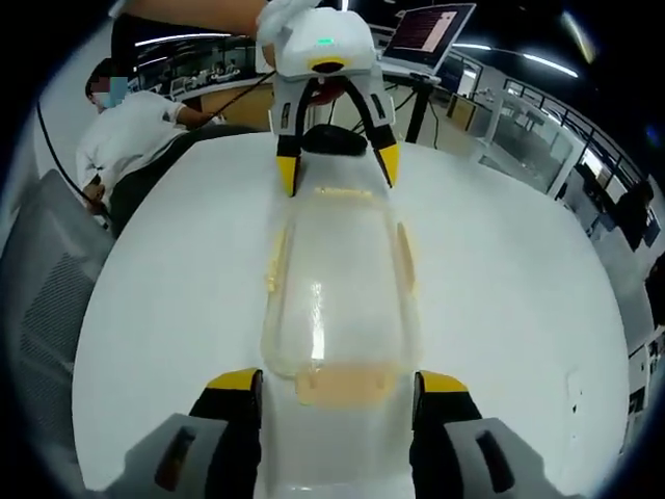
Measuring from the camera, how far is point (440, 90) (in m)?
3.032

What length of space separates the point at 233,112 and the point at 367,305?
5.697ft

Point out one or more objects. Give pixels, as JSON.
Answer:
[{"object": "laptop", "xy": [428, 31]}, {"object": "person", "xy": [130, 130]}]

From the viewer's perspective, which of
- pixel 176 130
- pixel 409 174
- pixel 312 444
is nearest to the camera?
pixel 312 444

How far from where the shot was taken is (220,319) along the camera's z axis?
0.150 meters

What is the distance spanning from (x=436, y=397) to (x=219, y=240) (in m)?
0.213

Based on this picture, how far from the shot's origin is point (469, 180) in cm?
31.3

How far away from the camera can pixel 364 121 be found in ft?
0.605

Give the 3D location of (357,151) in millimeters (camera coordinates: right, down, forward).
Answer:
(37, -175, 305)

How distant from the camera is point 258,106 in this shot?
1182 mm

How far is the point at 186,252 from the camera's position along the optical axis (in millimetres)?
184

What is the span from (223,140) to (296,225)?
0.295m

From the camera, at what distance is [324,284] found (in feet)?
0.575

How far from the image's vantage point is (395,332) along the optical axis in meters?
0.156

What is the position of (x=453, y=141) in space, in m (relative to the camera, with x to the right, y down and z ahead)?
(1.564, -1.612, 2.230)

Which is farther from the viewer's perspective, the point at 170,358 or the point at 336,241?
the point at 336,241

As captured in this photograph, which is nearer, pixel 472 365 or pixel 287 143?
pixel 472 365

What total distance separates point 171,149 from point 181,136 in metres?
0.073
